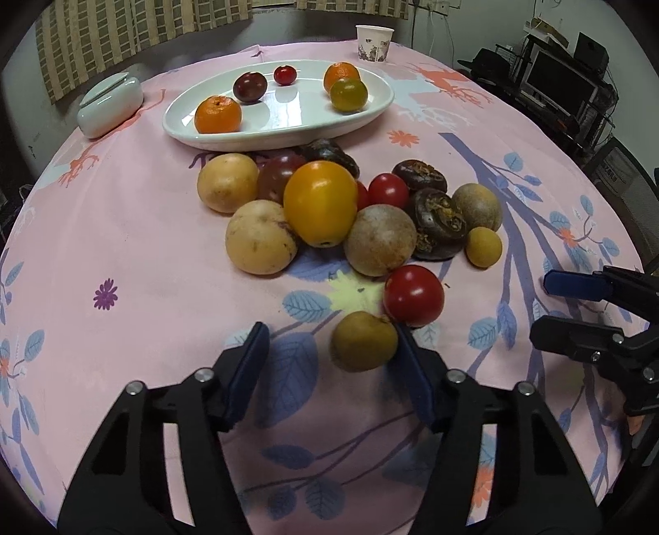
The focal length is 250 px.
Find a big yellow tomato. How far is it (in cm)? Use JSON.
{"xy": [321, 192], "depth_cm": 11.1}
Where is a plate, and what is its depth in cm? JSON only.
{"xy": [298, 114], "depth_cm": 23.5}
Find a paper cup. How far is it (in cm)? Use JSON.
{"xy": [378, 47], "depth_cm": 33.9}
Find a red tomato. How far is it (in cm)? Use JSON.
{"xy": [412, 290], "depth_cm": 11.2}
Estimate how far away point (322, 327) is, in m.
0.127
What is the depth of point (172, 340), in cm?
11.7
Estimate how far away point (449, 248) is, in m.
0.138
